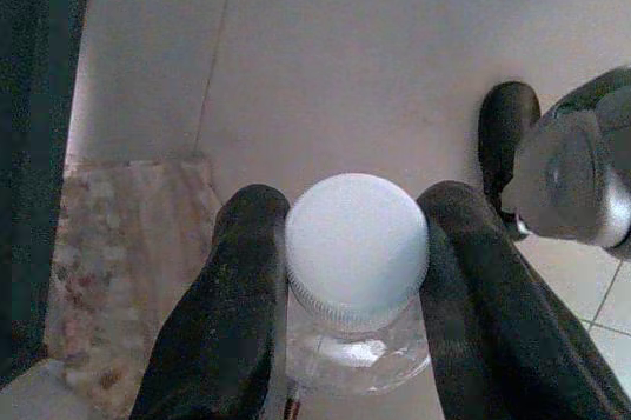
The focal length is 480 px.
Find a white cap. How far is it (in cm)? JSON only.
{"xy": [356, 230], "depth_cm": 8.5}
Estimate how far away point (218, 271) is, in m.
0.07
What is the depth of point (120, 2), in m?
0.62
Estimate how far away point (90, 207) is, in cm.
65.9
